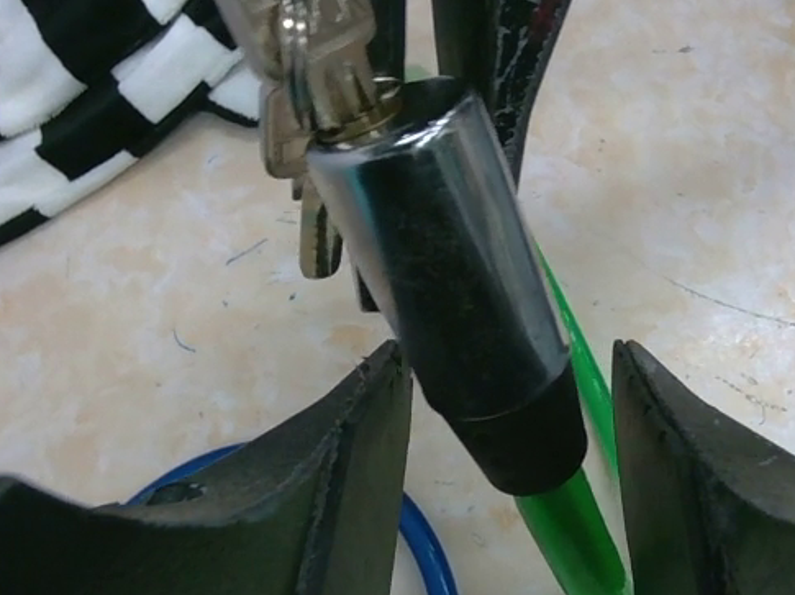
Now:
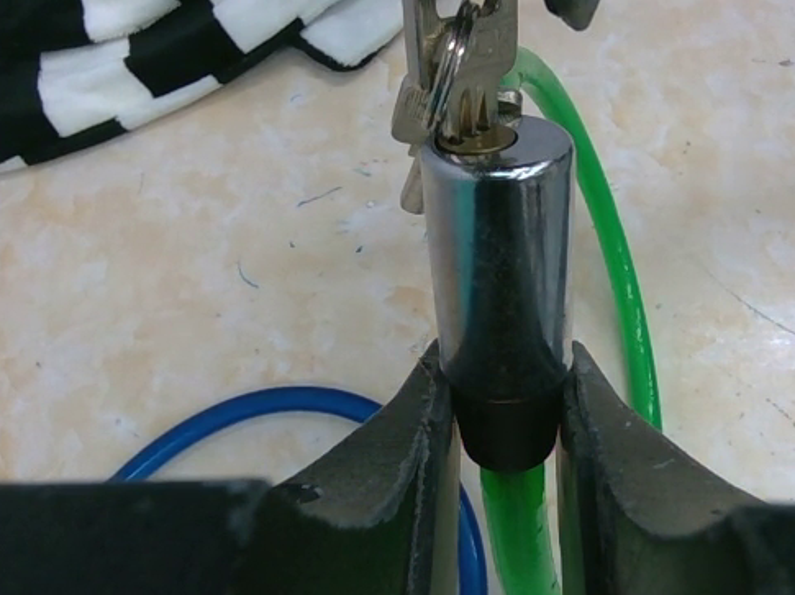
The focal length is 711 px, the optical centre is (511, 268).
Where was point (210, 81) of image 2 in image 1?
[124, 156]
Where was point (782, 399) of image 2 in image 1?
[731, 373]
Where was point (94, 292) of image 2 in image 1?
[30, 383]
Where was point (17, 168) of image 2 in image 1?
out of view
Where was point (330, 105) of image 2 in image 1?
[247, 161]
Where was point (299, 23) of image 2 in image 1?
[204, 86]
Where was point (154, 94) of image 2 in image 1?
[70, 177]
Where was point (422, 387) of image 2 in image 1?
on the gripper
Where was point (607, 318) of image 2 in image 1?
hidden
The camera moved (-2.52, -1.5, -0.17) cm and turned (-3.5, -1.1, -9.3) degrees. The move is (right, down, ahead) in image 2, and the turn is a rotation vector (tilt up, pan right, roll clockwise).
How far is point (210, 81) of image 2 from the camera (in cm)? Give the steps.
Match in image 1: (124, 156)
Lens distortion: small
Without the rotation = (124, 156) rotated by (3.5, 1.1, 9.3) degrees = (163, 52)
Parallax in x = 163 − 210 = -47 px
Pixels from centre = 163 − 511 = -348 px
Depth = (focal length × move right − pixels from centre × move ahead) / parallax = (711 × (-2.52) − (-348) × (-0.17)) / (-47) = (-1791.72 − 59.16) / (-47) = -1850.88 / (-47) = 39.4 cm
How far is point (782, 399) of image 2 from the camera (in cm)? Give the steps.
Match in image 1: (731, 373)
Lens distortion: small
Without the rotation = (731, 373) rotated by (3.5, 1.1, 9.3) degrees = (728, 365)
Parallax in x = 728 − 782 = -54 px
Pixels from centre = 728 − 511 = 217 px
Depth = (focal length × move right − pixels from centre × move ahead) / parallax = (711 × (-2.52) − 217 × (-0.17)) / (-54) = (-1791.72 − (-36.89)) / (-54) = -1754.83 / (-54) = 32.5 cm
